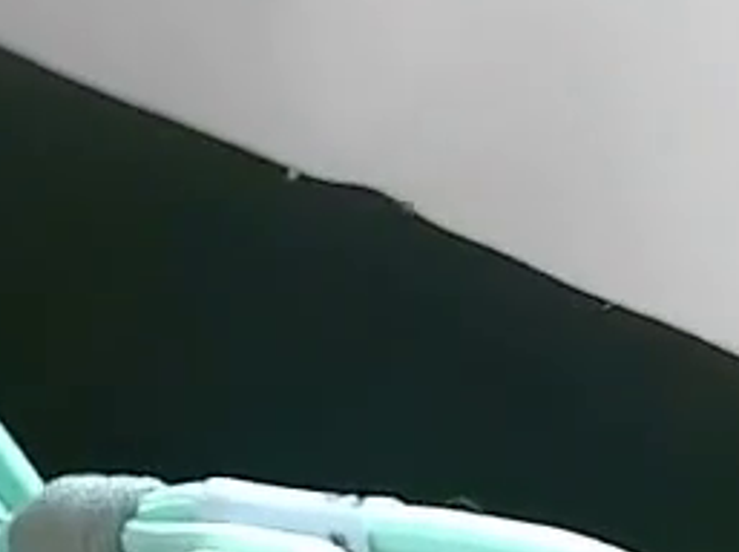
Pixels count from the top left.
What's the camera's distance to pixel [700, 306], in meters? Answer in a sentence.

The z-distance from the camera to pixel [700, 306] is 0.633m.

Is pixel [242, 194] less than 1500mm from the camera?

yes

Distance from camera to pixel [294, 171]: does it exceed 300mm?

yes

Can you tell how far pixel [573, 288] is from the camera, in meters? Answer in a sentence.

Pixel [573, 288] lies at roughly 0.642m from the camera.

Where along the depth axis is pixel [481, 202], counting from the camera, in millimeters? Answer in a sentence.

Along the camera's viewing axis, pixel [481, 202] is 674mm out.

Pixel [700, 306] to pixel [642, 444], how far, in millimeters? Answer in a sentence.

Measured point to point, pixel [700, 306] and pixel [642, 444] are 105mm apart.

